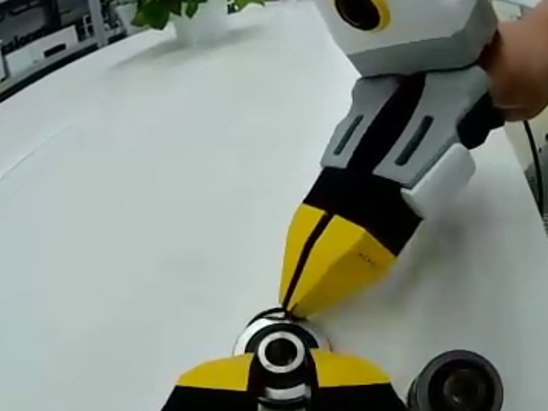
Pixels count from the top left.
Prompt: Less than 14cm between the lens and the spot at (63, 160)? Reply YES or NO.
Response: NO

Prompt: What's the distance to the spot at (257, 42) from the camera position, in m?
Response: approximately 0.661m

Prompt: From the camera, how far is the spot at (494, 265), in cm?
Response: approximately 16.6cm

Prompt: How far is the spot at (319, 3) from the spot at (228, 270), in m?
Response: approximately 0.151m

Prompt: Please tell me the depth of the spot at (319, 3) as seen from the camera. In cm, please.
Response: approximately 13.3cm

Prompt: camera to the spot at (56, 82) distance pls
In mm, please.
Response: approximately 707mm

